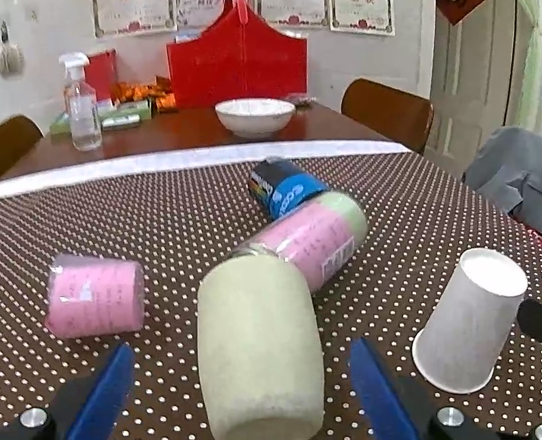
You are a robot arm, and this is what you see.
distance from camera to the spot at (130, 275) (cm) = 25.5
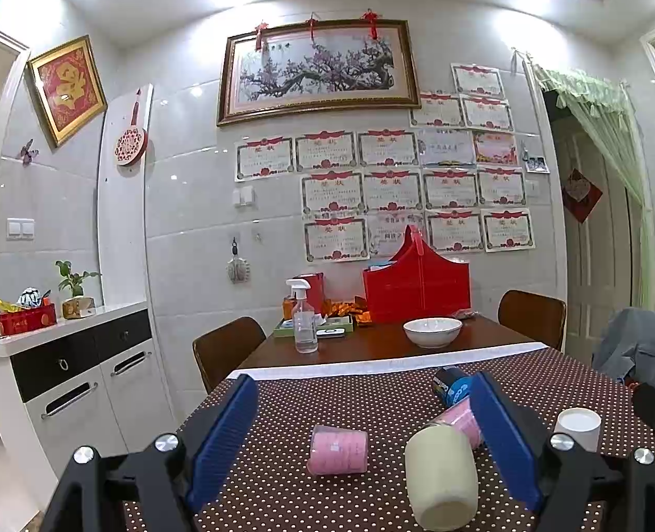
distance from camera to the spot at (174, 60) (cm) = 142.8
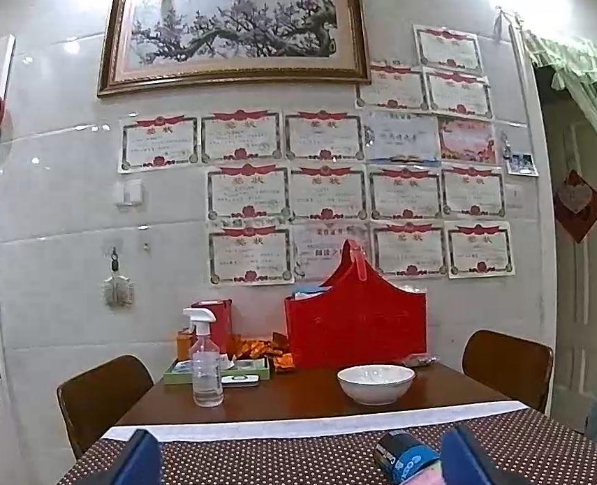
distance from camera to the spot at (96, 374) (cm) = 93.4
